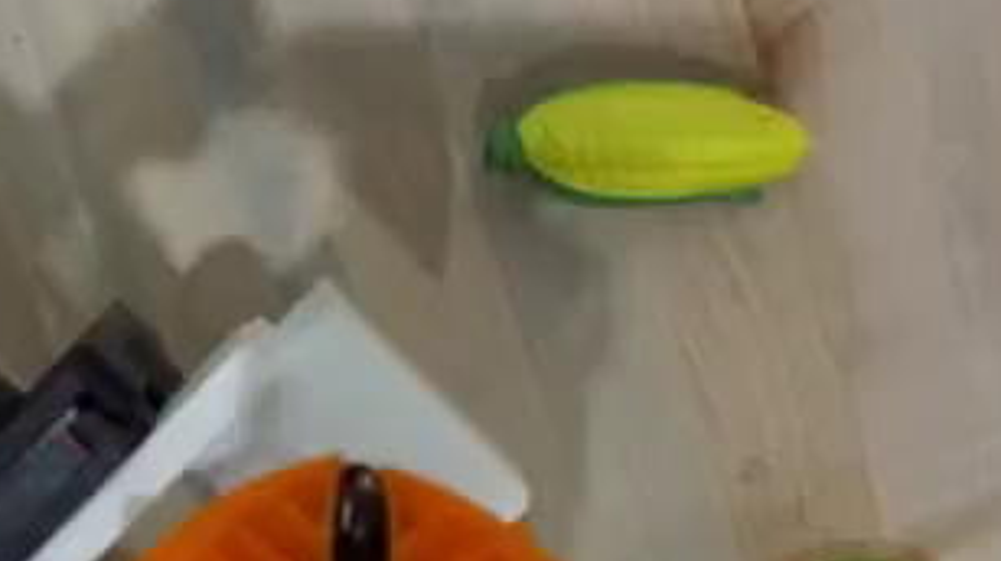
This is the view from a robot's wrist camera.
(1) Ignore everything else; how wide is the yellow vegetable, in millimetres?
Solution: about 32 millimetres
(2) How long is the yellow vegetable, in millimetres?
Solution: about 89 millimetres
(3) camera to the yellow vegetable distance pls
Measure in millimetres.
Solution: about 324 millimetres
